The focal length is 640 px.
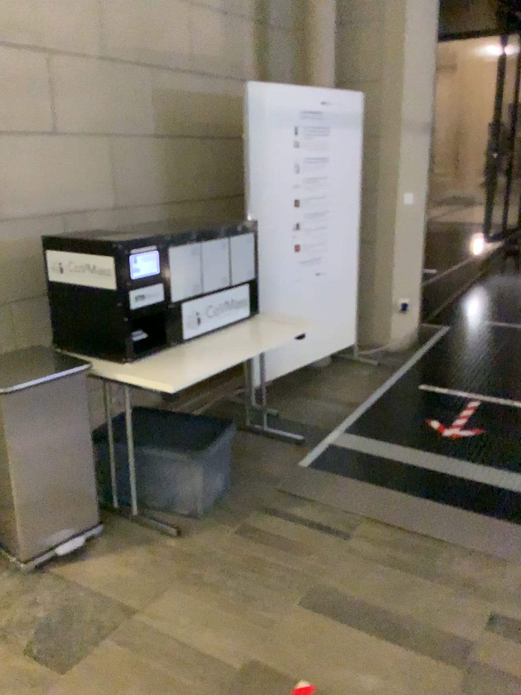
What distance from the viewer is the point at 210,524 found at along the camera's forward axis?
9.27ft

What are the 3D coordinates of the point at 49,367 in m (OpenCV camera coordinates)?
(-1.03, 0.10, 3.15)

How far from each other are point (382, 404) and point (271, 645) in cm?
204

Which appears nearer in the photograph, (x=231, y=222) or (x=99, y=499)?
(x=99, y=499)

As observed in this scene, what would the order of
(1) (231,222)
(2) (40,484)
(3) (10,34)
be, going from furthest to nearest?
(1) (231,222)
(3) (10,34)
(2) (40,484)

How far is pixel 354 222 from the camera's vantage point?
468cm

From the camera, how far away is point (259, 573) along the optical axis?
8.12ft

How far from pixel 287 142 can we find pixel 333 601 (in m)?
2.69

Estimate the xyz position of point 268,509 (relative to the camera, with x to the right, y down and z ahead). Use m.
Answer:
(0.04, 0.74, 2.94)

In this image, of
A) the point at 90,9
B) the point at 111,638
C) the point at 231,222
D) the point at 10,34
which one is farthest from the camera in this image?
the point at 231,222

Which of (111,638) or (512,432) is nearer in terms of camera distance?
(111,638)

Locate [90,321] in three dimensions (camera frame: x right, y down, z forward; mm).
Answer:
(-736, -114, 2772)

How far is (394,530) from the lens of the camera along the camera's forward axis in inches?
108

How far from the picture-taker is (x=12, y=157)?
304 centimetres

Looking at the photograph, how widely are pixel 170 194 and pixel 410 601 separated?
279 centimetres

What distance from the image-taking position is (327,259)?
4.42m

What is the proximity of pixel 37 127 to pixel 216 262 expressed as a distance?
1.10 m

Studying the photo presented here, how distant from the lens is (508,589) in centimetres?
236

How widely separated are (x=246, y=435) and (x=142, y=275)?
4.42 ft

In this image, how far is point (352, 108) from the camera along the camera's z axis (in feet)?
14.2

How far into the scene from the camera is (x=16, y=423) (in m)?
2.39

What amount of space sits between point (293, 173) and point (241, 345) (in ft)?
5.05

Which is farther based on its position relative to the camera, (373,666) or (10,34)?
(10,34)
